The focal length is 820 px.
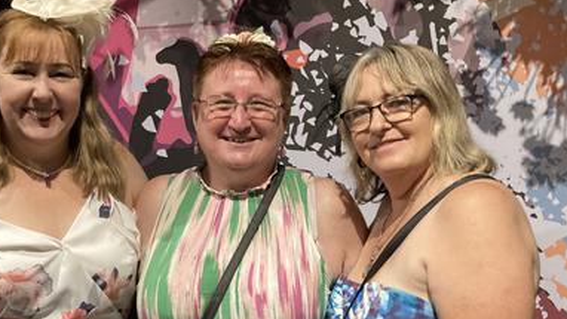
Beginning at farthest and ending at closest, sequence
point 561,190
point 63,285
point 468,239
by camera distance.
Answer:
1. point 561,190
2. point 63,285
3. point 468,239

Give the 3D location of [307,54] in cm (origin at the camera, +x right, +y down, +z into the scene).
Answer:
(7, -32, 252)

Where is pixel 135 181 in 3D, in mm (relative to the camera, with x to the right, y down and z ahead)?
(-391, 59, 2147)

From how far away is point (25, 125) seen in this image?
1858 millimetres

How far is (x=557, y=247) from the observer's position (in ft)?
7.74

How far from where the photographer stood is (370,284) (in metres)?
1.64

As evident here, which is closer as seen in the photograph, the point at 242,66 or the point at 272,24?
the point at 242,66

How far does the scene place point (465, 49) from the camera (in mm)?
2400

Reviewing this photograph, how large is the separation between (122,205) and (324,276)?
1.77ft

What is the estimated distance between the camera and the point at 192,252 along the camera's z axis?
6.27 ft

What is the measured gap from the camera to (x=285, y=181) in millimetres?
2018

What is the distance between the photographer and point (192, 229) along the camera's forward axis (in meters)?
1.96

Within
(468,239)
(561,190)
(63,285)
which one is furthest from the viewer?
(561,190)

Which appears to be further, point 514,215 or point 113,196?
point 113,196

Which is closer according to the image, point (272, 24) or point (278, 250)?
point (278, 250)

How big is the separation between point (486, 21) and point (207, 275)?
1.12 meters

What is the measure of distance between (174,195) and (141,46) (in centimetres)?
73

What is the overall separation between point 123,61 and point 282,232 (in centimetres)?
97

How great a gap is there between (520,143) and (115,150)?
44.8 inches

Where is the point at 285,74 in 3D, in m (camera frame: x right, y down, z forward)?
(0.00, -0.21, 2.01)

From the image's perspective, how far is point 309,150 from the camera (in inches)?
101

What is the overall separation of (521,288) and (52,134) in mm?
1074

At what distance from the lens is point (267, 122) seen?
1.94 metres
